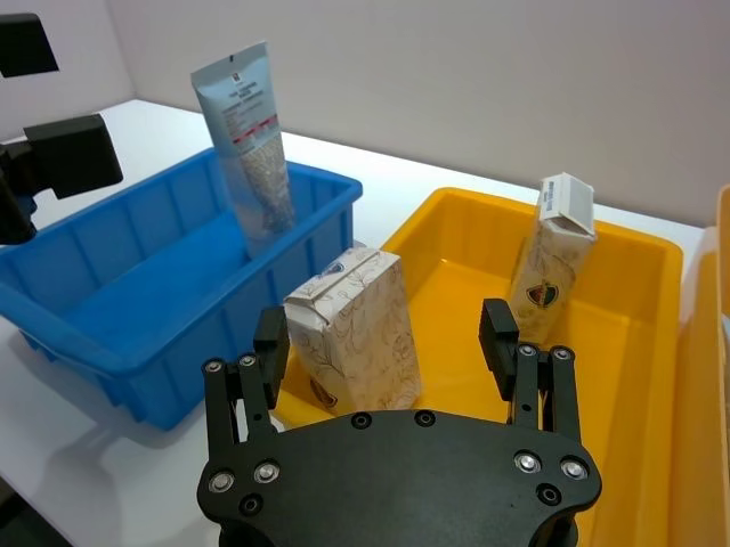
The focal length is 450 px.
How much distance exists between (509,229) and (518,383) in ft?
0.725

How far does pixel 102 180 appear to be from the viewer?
12.2 cm

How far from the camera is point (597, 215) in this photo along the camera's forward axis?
421 millimetres

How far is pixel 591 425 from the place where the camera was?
0.272 metres

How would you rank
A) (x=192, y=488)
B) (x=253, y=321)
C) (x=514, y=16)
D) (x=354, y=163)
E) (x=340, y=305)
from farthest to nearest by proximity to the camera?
(x=354, y=163) → (x=514, y=16) → (x=253, y=321) → (x=192, y=488) → (x=340, y=305)

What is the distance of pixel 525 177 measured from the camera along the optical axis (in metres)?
0.459

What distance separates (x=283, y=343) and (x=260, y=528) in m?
0.074

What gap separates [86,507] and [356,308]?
0.192m

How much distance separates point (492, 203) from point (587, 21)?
170 millimetres

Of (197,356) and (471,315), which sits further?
(471,315)

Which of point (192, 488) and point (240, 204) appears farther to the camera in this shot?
point (240, 204)

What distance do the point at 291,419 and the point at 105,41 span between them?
29.10 inches

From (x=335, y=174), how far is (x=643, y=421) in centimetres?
27.1

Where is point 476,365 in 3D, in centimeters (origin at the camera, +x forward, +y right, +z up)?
(30.8, 7.5, -6.5)

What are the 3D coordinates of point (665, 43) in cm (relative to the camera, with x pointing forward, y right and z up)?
(33.7, 22.7, 17.3)

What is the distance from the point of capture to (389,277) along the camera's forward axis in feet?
0.689

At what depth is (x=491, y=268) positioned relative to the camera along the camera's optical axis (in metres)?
0.372

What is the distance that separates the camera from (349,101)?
526mm

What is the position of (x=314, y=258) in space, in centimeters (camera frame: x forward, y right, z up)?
(34.7, -4.0, 1.0)

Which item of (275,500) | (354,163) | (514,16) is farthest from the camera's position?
(354,163)

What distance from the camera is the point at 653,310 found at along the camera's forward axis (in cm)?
27.3

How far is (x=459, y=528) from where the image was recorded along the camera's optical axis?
3.57 inches
